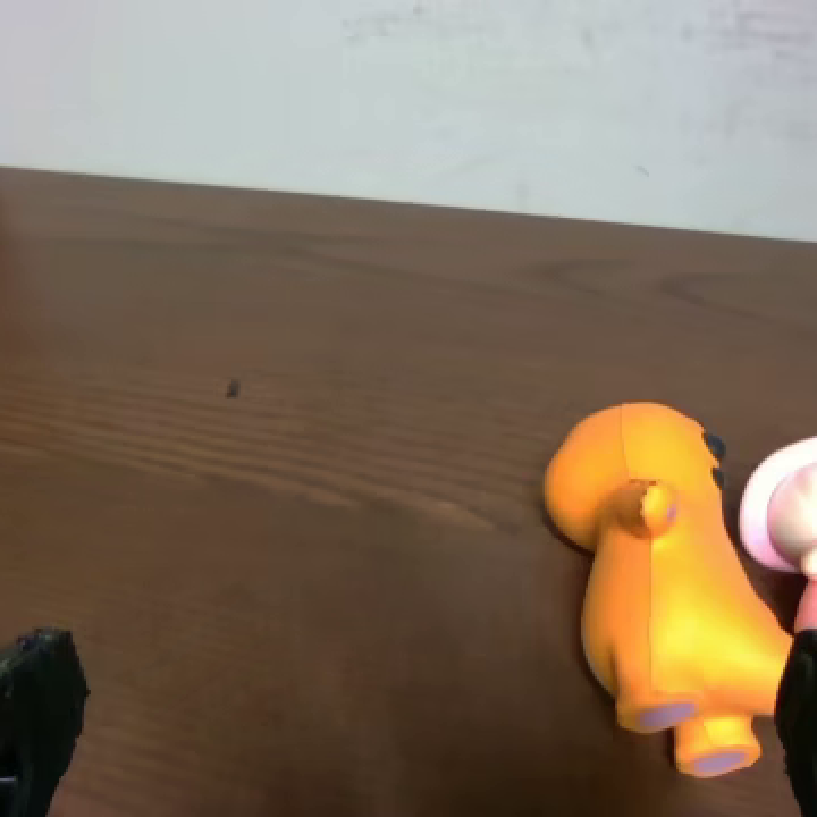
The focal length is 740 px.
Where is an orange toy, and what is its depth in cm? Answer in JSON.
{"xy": [688, 643], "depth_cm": 22.3}
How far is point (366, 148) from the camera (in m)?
0.598
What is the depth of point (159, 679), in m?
0.265
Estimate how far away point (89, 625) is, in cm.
28.2
